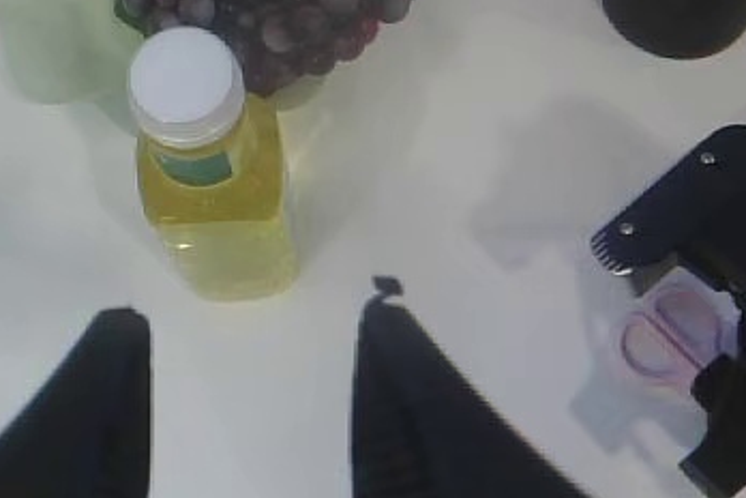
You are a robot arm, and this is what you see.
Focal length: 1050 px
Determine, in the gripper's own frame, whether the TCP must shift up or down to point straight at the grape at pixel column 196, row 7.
Down.
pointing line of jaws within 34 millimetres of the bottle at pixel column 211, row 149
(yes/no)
No.
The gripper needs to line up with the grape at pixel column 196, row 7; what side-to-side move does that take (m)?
Left by 0.024 metres.
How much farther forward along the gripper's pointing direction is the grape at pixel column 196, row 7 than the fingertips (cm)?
Around 42.0 centimetres.
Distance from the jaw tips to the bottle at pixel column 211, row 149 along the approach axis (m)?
Around 0.256 metres.
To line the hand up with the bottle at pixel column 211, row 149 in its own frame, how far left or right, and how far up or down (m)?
Left by 0.012 metres; down by 0.079 metres.
